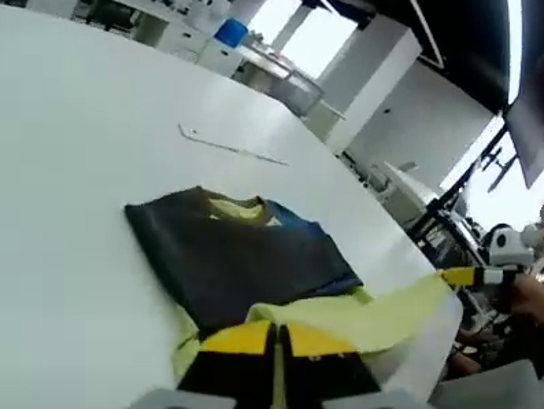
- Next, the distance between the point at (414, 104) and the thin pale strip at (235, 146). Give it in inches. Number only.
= 216.2
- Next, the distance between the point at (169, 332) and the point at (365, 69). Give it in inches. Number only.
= 193.6
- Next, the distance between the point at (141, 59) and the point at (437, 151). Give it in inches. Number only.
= 206.4
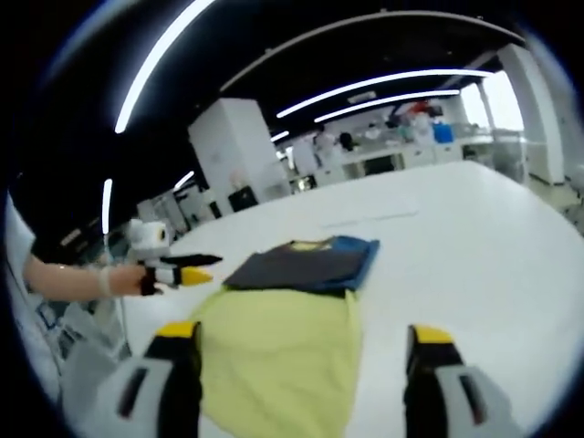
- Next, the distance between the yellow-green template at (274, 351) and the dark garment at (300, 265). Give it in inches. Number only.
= 7.7
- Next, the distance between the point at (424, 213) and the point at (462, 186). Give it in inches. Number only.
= 9.9
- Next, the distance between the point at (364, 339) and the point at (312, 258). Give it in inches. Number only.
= 8.7
